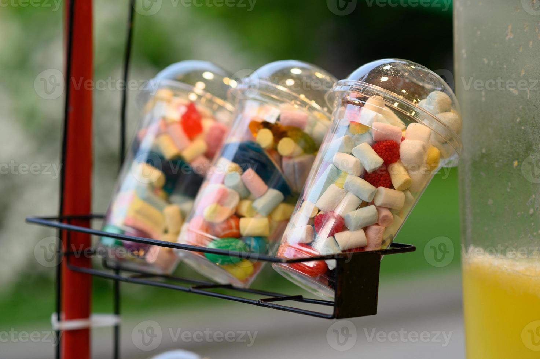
- Which of the metal holder or the red candy at (191,121) is the shorter distance from the camera?
= metal holder
- The transparent dome lid at (407,94) to the green candy at (226,247), how far? [m] Leave out the unit.
= 0.195
- how wide would u say the clear plastic cup at (370,166) is
[m] Leave out the unit.
= 0.082
- Tell me the width of the red candy at (191,121) in the real world. [m] Leave out the unit.
= 0.019
- The clear plastic cup at (370,166) — how long is it? [m] Leave out the unit.
= 0.185
